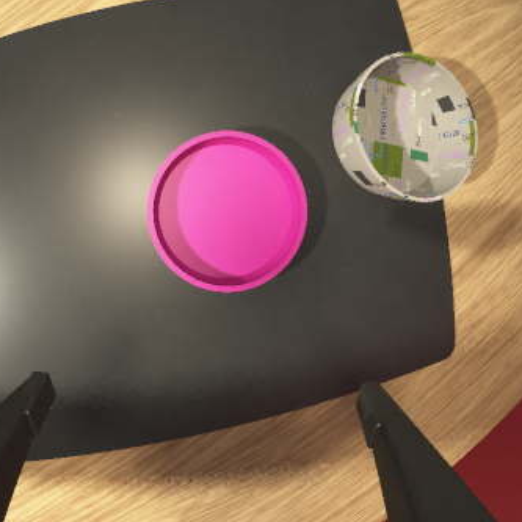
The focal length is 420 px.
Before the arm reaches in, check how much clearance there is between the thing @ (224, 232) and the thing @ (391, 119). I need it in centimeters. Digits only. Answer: 4.1
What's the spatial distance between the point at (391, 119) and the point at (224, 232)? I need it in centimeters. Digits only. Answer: 17.1
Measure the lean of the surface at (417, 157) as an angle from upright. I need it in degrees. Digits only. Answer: 90
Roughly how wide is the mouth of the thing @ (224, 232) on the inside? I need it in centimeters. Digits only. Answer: 10.9
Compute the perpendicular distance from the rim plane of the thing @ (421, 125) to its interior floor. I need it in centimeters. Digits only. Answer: 4.6
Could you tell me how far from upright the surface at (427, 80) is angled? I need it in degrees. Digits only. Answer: 5
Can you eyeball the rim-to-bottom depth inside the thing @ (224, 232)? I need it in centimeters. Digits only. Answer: 1.7
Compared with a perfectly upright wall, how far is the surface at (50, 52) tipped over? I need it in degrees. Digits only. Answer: 90
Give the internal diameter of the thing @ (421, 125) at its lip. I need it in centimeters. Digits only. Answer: 11.0
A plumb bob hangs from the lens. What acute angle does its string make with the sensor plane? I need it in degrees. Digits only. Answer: 76
